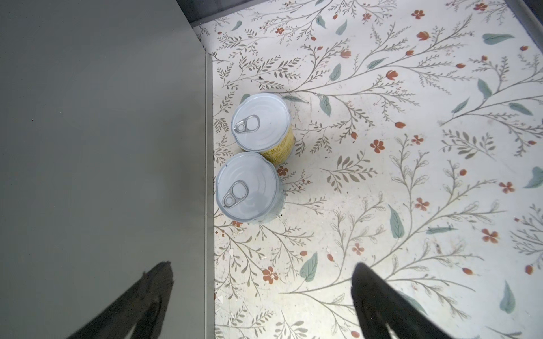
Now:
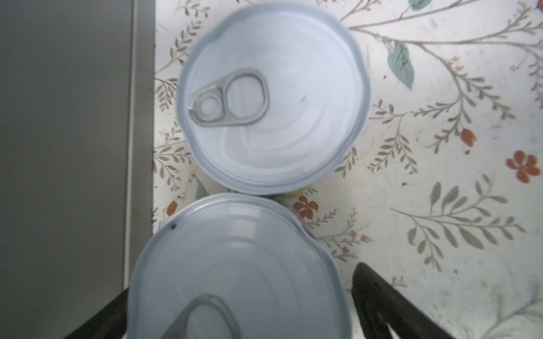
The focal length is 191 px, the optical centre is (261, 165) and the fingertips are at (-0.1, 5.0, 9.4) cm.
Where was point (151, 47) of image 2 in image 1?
[211, 105]
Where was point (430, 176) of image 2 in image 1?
[337, 153]
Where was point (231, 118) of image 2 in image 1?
[248, 130]
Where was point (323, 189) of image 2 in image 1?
[290, 162]
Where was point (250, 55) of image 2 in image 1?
[254, 110]
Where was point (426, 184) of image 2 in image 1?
[335, 157]
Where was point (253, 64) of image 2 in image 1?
[255, 113]
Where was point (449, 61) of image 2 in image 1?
[346, 102]
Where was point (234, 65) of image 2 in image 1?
[249, 114]
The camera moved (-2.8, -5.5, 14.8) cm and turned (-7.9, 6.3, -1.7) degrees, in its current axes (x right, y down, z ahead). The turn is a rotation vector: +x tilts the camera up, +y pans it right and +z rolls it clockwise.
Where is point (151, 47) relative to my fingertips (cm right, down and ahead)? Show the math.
Match in image 1: (211, 105)
Lens distortion: small
Corrected for the turn = (211, 105) rotated by (7.9, -6.3, 1.7) degrees = (187, 70)
Parallax in x = 187 − 151 = 36 px
Pixels from centre = 187 − 261 = -74 px
Depth = (focal length × move right − pixels from centre × move ahead) / parallax = (191 × (-2.8) − (-74) × 14.8) / 36 = (-534.8 − (-1095.2)) / 36 = 560.4 / 36 = 15.6 cm
Right of the camera ≈ -9.0 cm
Down from the camera ≈ -9.0 cm
Offset = (right, down, depth) − fingertips = (-9.0, -9.0, 15.6) − (-0.1, 5.0, 9.4) = (-8.9, -14.0, 6.2) cm
If I closed now, would that point be between the fingertips? no
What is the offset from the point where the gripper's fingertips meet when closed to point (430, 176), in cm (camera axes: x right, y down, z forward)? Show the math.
Match in image 1: (337, 153)
Lens distortion: small
Corrected for the turn = (337, 153) rotated by (7.9, -6.3, 1.7) degrees = (315, 129)
Parallax in x = 315 − 430 = -115 px
Pixels from centre = 315 − 261 = 54 px
Depth = (focal length × move right − pixels from centre × move ahead) / parallax = (191 × (-2.8) − 54 × 14.8) / (-115) = (-534.8 − 799.2) / (-115) = -1334 / (-115) = 11.6 cm
Right of the camera = (x − centre x) × depth / focal length = (430 − 261) × 11.6 / 191 = 10.3 cm
Down from the camera = (y − centre y) × depth / focal length = (176 − 165) × 11.6 / 191 = 0.7 cm
Offset = (right, down, depth) − fingertips = (10.3, 0.7, 11.6) − (-0.1, 5.0, 9.4) = (10.4, -4.3, 2.2) cm
If I closed now, would that point be between the fingertips? no
